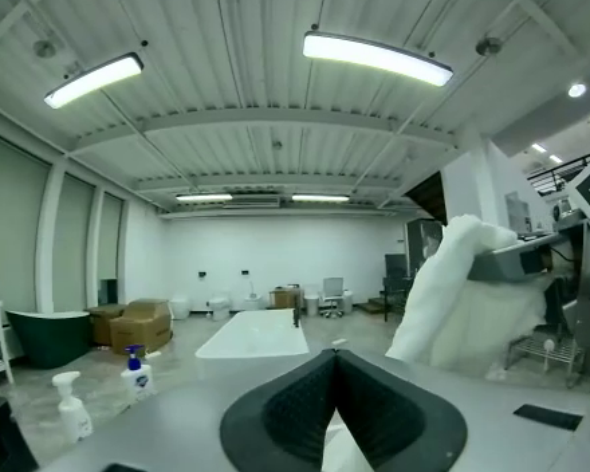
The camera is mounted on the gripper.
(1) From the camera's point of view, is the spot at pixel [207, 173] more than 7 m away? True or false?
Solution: false
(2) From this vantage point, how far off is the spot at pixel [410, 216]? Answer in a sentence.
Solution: As far as I can tell, the spot at pixel [410, 216] is 5.31 m from the camera.
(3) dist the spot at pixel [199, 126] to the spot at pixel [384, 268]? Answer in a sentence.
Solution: The Euclidean distance from the spot at pixel [199, 126] to the spot at pixel [384, 268] measures 5.09 m.
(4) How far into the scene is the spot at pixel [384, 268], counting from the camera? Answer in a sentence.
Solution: The distance from the camera to the spot at pixel [384, 268] is 5.14 m.
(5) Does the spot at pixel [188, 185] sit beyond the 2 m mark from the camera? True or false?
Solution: true
